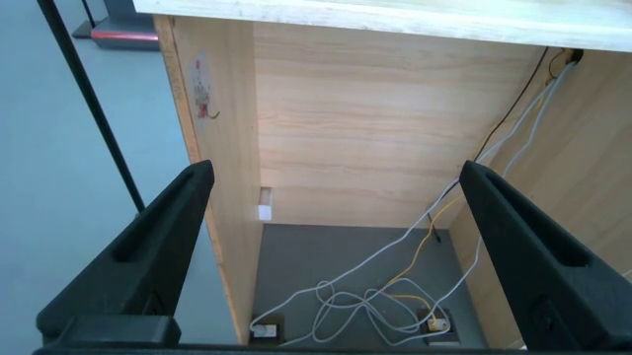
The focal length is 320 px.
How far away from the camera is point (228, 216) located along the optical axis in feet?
1.915

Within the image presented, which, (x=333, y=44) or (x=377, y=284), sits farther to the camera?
(x=377, y=284)

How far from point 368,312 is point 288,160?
0.554m

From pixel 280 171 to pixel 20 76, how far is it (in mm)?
1622

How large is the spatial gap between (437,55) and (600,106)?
360 millimetres

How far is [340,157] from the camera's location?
103.9cm

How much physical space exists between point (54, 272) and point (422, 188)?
4.242 feet

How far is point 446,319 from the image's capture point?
1.087m

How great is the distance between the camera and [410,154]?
1.041m

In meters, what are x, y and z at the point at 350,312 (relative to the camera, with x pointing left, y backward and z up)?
(-0.106, -1.083, -0.420)

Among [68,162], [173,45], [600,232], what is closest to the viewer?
[173,45]

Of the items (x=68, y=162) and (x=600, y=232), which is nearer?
(x=600, y=232)

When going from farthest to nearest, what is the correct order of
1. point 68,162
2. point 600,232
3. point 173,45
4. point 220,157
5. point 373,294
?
point 68,162
point 373,294
point 600,232
point 220,157
point 173,45

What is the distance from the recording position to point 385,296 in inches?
44.25

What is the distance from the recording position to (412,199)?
119.1cm

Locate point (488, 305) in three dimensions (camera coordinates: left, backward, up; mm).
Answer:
(-543, -1067, -391)

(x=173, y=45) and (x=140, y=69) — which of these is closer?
(x=173, y=45)

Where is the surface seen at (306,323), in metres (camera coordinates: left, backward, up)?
(0.033, -1.048, -0.444)

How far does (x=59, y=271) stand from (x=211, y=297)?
537 mm

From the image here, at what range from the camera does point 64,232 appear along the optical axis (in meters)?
1.246

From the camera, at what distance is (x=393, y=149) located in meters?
1.024

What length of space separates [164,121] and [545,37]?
5.710ft

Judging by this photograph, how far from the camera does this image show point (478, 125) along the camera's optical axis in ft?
3.193
